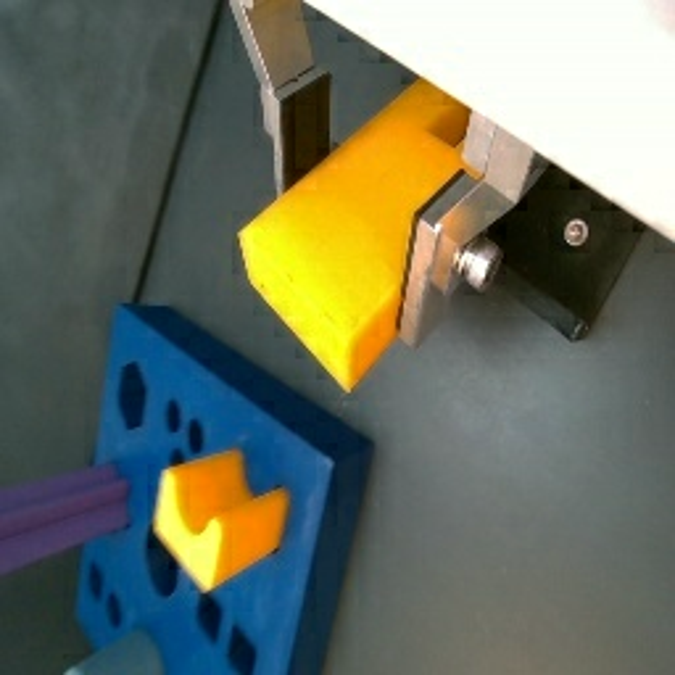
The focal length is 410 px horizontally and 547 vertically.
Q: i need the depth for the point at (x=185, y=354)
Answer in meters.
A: 0.292 meters
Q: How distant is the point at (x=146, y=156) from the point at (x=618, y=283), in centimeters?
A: 35.9 centimeters
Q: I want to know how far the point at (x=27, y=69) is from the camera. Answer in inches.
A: 12.9 inches
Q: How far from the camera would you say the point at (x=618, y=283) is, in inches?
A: 7.6 inches
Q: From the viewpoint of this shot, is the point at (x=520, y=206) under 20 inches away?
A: yes
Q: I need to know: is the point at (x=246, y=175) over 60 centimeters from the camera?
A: no
